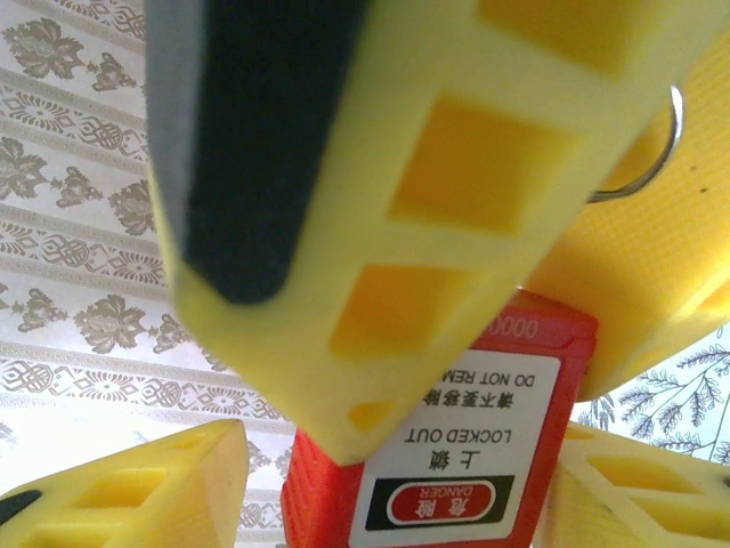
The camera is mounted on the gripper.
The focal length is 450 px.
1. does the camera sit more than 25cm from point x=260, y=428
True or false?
true
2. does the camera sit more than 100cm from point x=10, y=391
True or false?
false
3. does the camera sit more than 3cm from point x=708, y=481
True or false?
true
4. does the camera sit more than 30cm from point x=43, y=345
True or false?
true
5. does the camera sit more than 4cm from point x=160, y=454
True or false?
true
